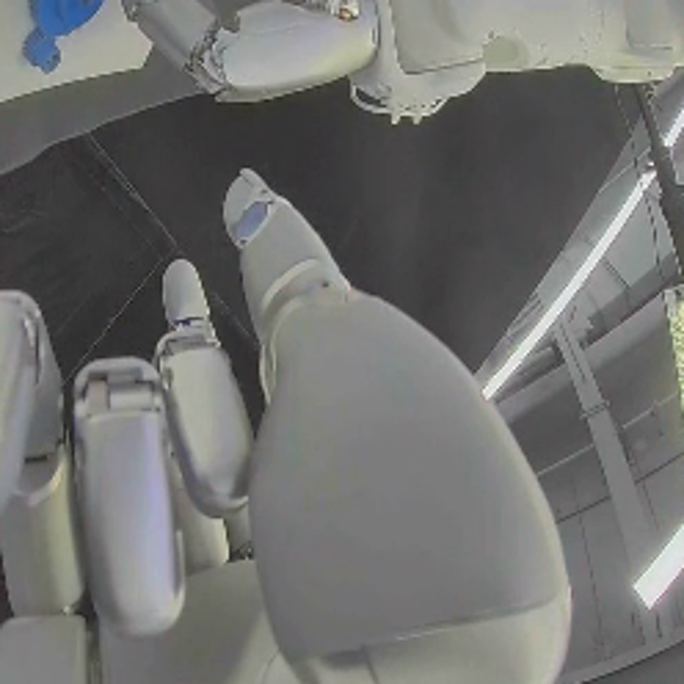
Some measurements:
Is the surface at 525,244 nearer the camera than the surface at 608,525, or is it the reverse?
The surface at 525,244

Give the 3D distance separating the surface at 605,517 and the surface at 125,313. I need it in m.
About 2.70 m

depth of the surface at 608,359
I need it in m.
About 2.38 m

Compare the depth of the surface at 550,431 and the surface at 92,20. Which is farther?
The surface at 550,431

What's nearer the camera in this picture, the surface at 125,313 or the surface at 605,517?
The surface at 125,313

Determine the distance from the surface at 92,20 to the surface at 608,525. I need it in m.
About 2.81 m

